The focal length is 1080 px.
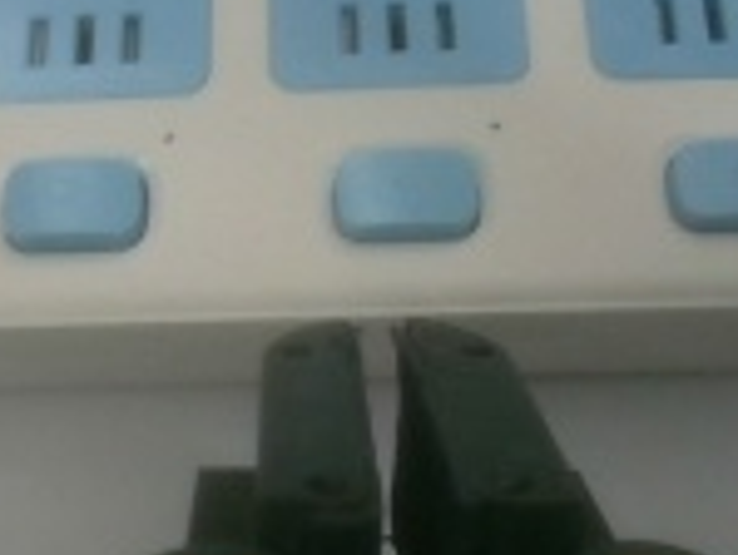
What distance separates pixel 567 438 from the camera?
156 mm

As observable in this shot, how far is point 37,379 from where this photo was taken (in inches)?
5.82

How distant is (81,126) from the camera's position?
5.46 inches

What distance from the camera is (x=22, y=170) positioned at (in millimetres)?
134

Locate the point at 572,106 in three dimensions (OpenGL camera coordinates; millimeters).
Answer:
(25, 22, -141)

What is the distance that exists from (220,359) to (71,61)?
4.4cm

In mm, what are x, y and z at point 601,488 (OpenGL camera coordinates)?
(33, -30, -154)

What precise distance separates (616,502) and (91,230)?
0.082 m

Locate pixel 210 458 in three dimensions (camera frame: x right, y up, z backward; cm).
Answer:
(-2.3, -2.6, -15.3)

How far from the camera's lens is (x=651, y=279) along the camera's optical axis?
13.4cm

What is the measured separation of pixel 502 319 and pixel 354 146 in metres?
0.029

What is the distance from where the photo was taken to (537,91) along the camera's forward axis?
0.465 feet

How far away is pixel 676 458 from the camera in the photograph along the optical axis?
15.6cm

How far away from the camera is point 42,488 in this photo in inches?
5.95

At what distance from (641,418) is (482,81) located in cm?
5.4

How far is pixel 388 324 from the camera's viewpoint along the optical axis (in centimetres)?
13.2

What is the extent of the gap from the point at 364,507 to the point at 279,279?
2.35 inches
